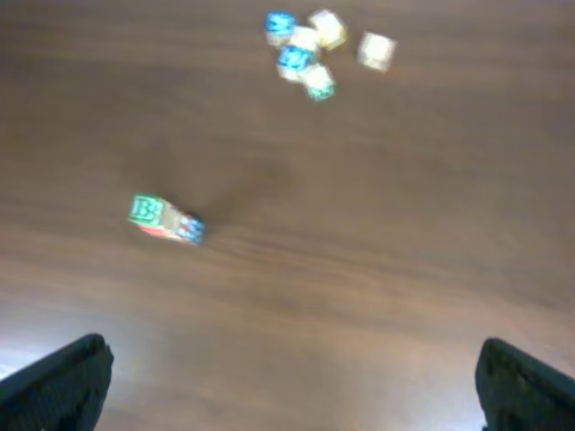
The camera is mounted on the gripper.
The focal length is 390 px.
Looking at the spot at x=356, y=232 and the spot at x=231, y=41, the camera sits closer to the spot at x=356, y=232.
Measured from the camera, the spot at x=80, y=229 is 54.8cm away.
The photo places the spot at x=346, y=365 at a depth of 46.0cm.
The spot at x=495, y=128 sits 49.8cm from the camera.
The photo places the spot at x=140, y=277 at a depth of 52.0cm.
